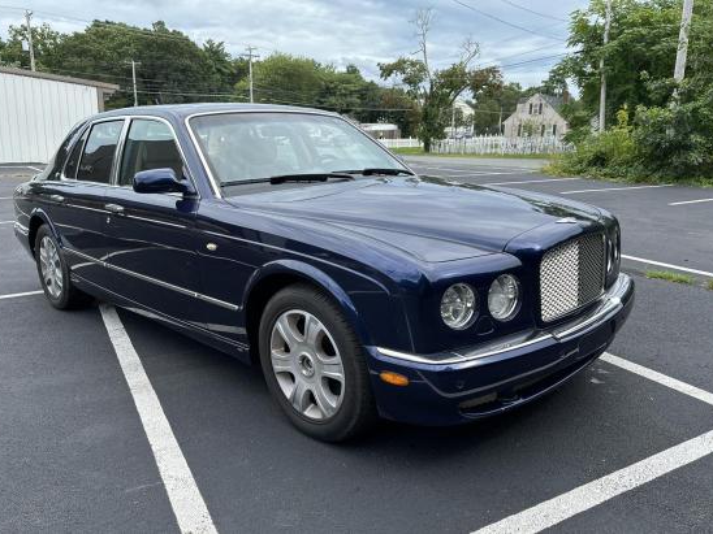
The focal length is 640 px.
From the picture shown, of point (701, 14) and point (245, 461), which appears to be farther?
point (701, 14)

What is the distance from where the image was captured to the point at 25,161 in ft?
87.7

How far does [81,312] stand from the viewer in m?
5.50

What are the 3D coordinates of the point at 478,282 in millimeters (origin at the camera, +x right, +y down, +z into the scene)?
(499, 64, 2627)

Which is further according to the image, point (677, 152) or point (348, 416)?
point (677, 152)

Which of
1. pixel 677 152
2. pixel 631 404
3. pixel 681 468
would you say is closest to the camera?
pixel 681 468

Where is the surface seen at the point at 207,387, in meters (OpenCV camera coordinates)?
(-0.89, 0.72, 3.87)

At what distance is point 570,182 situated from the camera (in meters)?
17.0

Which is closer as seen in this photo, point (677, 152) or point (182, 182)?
point (182, 182)

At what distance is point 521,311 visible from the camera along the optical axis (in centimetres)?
277

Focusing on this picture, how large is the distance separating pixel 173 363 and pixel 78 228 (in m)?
1.42

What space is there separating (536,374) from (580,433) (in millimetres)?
629

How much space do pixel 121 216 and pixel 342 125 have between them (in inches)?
65.8

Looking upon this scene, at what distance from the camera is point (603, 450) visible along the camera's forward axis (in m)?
2.99

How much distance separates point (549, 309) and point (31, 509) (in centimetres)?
236

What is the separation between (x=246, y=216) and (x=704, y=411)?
261cm

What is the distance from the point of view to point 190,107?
13.7ft

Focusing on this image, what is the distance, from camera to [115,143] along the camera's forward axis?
183 inches

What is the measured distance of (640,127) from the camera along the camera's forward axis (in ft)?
55.9

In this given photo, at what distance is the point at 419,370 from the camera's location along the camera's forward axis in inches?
101

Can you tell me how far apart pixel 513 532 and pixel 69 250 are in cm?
406

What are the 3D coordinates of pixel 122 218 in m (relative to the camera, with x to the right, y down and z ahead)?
(-1.53, -0.32, 4.28)

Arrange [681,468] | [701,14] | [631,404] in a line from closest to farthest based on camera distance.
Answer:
[681,468]
[631,404]
[701,14]
